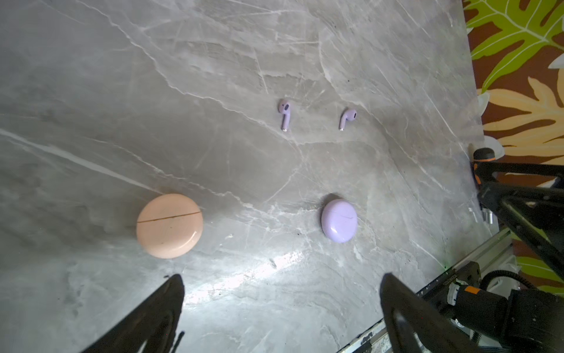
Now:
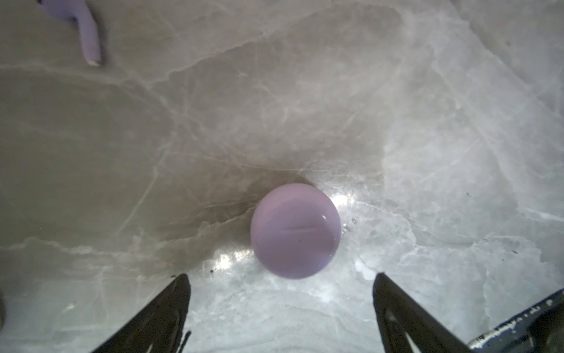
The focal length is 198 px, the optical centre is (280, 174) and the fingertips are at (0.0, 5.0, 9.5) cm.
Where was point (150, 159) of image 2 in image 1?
[289, 172]
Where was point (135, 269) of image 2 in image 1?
[267, 223]
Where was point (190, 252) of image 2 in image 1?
[292, 221]
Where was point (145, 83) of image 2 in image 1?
[296, 143]
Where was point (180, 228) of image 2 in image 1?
[291, 207]
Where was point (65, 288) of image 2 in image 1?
[232, 224]
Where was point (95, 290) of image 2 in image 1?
[245, 229]
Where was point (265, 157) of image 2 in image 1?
[329, 186]
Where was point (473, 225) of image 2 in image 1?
[395, 242]
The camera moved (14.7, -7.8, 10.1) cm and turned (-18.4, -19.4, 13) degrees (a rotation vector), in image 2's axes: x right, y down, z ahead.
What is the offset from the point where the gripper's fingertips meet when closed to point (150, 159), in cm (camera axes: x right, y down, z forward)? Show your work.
In image 1: (289, 172)
Lens distortion: small
Without the rotation = (289, 172) rotated by (18.4, 19.4, -13) degrees = (354, 92)
Shift in x = 354 - 150 = 204 px
Pixels from centre = 354 - 280 = 74 px
Depth = (focal length · move right - pixels from centre · move ahead) / shift = (198 · 14.7 - 74 · 10.1) / 204 = (2910.6 - 747.4) / 204 = 2163.2 / 204 = 10.6 cm
Right of the camera = (x - centre x) · depth / focal length = (150 - 280) · 10.6 / 198 = -7.0 cm
Down from the camera = (y - centre y) · depth / focal length = (159 - 174) · 10.6 / 198 = -0.8 cm
From the fingertips = (right, down, depth) - fingertips = (-7.0, -0.8, 10.6) - (0.0, 5.0, 9.5) = (-7.0, -5.8, 1.1) cm
Between the fingers? no
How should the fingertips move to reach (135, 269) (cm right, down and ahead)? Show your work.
In image 1: (267, 223)
Lens distortion: small
Without the rotation = (267, 223) rotated by (18.4, 19.4, -13) degrees = (339, 153)
Shift in x = 339 - 135 = 204 px
Pixels from centre = 339 - 280 = 59 px
Depth = (focal length · move right - pixels from centre · move ahead) / shift = (198 · 14.7 - 59 · 10.1) / 204 = (2910.6 - 595.9) / 204 = 2314.7 / 204 = 11.3 cm
Right of the camera ≈ -8.3 cm
Down from the camera ≈ 5.1 cm
From the fingertips = (right, down, depth) - fingertips = (-8.3, 5.1, 11.3) - (0.0, 5.0, 9.5) = (-8.3, 0.1, 1.8) cm
Between the fingers? no
